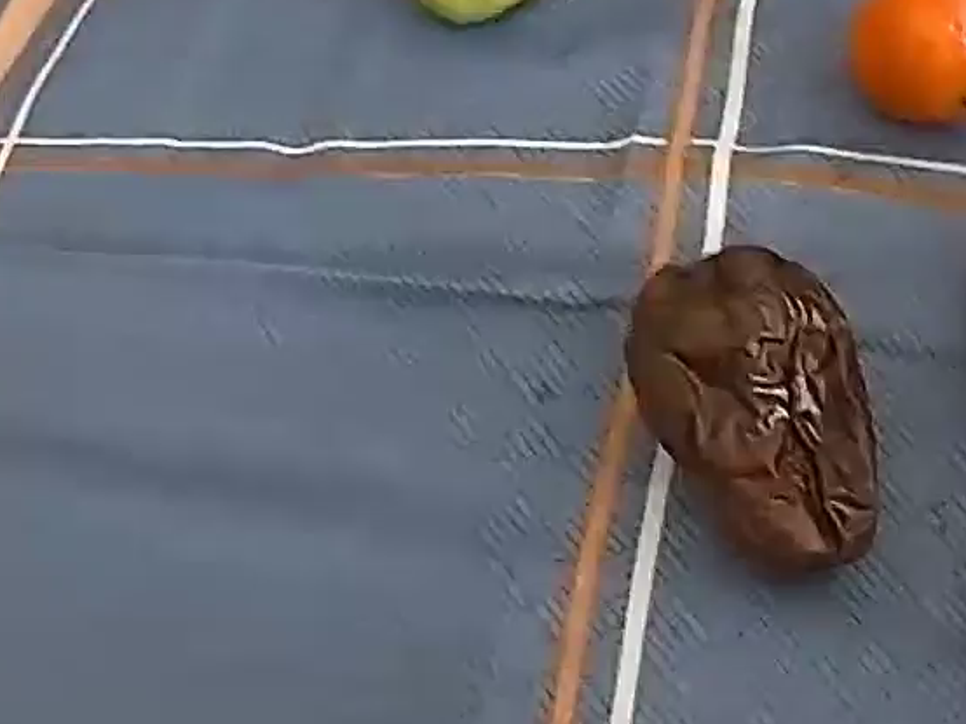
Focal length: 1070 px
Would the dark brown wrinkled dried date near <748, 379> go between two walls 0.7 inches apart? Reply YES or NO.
NO
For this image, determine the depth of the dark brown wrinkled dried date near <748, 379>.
around 16.5 centimetres
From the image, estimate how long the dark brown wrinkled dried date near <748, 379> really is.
around 5.3 centimetres
